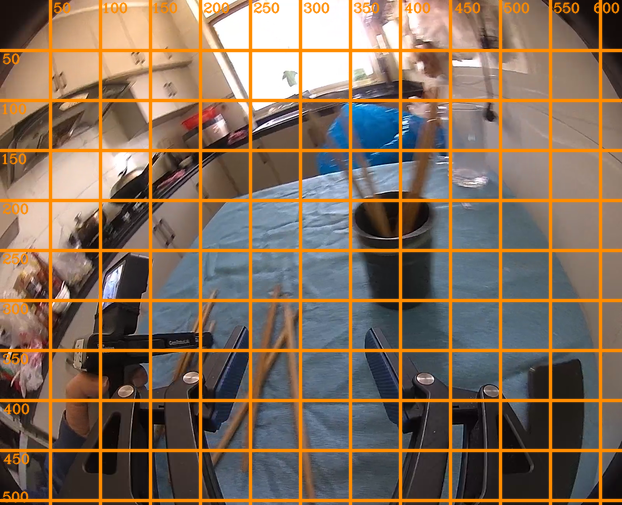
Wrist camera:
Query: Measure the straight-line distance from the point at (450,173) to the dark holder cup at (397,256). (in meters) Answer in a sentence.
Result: A string stretched from the point at (450,173) to the dark holder cup at (397,256) would measure 0.330 m.
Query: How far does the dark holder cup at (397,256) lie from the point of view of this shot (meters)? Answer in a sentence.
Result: Measured from the camera, the dark holder cup at (397,256) is 0.187 m away.
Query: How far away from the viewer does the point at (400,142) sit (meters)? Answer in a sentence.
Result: The camera sees the point at (400,142) at a depth of 0.508 m.
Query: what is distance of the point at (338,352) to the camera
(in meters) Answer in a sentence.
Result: Measured from the camera, the point at (338,352) is 0.232 m away.
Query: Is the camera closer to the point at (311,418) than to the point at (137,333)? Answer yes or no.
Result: Yes.
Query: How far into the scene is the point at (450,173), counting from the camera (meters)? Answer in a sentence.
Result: The point at (450,173) is at a depth of 0.375 m.
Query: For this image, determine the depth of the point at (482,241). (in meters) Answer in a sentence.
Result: The point at (482,241) is at a depth of 0.257 m.
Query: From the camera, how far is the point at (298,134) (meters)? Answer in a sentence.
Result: The depth at the point at (298,134) is 1.321 m.
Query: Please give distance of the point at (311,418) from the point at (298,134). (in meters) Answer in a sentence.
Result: The estimated distance from the point at (298,134) to the point at (311,418) is 1.497 m.
